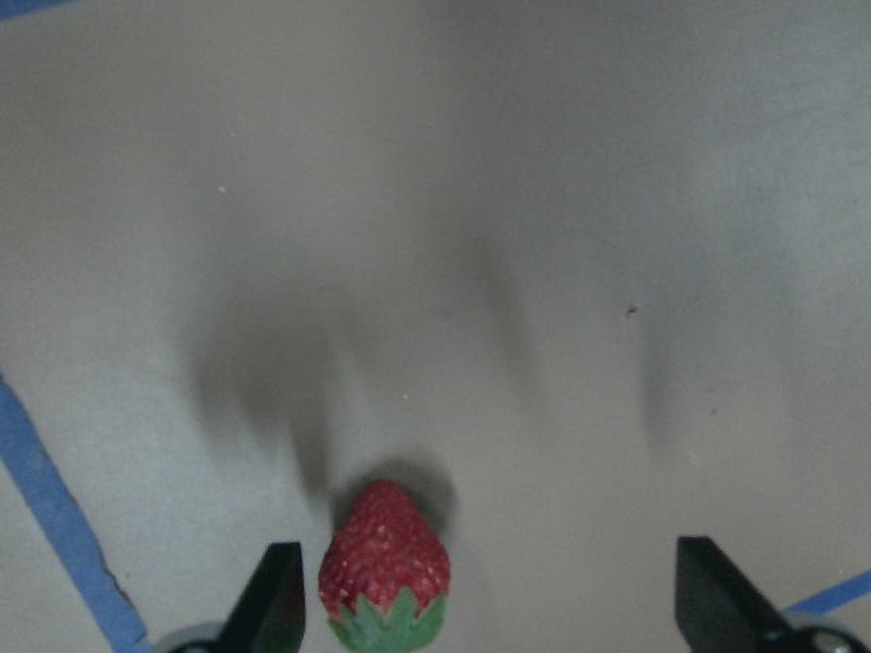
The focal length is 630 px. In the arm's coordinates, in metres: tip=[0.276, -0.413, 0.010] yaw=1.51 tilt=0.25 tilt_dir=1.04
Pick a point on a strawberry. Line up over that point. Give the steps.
Strawberry: at (385, 567)
Where the gripper would land: (466, 519)
Error right in the picture ≈ -0.026 m
Error up in the picture ≈ 0.005 m (as if seen from straight overhead; perspective puts the point's pixel below the landing spot)
Picture right, in the arm's axes = (cos(yaw), sin(yaw)) = (cos(1.51), sin(1.51)) = (0.061, 0.998)
Picture up, in the arm's axes = (-sin(yaw), cos(yaw)) = (-0.998, 0.061)
Move = error right × picture right + error up × picture up = -0.026 × (0.061, 0.998) + 0.005 × (-0.998, 0.061) = (-0.007, -0.026) m
Goal = tip + move = (0.276, -0.413) + (-0.007, -0.026) = (0.269, -0.439) m
Distance to move = √((-0.007)² + (-0.026)²) = 0.027 m
Lined up already (within 0.02 m)? 0.027 ≥ 0.02, so no
